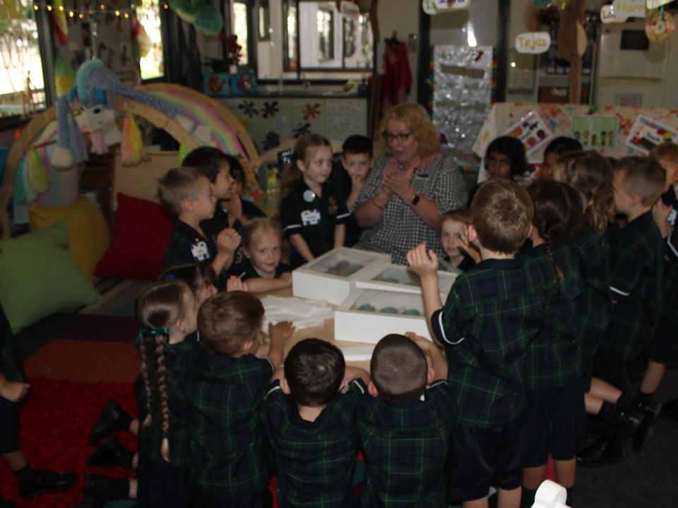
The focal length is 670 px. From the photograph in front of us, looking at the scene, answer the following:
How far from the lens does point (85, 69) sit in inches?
155

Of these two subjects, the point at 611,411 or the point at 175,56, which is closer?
the point at 611,411

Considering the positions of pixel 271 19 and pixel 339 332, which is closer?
pixel 339 332

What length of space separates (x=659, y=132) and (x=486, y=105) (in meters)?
3.39

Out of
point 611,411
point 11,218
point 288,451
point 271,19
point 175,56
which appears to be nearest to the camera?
point 288,451

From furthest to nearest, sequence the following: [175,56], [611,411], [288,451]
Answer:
[175,56], [611,411], [288,451]

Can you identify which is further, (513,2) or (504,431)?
(513,2)

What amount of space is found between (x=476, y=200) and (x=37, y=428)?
230 cm

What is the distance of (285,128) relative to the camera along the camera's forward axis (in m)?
7.72

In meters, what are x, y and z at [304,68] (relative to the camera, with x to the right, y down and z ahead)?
(-0.48, -2.62, 9.48)

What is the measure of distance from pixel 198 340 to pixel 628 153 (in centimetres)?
362

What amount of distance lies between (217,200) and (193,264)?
0.58 meters

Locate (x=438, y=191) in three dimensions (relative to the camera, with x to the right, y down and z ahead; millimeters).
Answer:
(468, -292, 3121)

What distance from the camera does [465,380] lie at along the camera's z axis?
1.95 m

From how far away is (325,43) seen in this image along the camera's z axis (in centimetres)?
965

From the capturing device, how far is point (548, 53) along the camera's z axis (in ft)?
26.6

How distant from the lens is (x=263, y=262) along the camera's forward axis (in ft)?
9.30

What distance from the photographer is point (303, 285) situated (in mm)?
2639

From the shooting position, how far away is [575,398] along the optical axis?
2286 millimetres

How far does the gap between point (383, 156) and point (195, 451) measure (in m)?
1.83

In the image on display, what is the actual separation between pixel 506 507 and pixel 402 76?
6749 millimetres

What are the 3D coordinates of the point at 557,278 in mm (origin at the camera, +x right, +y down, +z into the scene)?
(678, 76, 2056)

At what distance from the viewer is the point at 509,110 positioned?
4785 mm
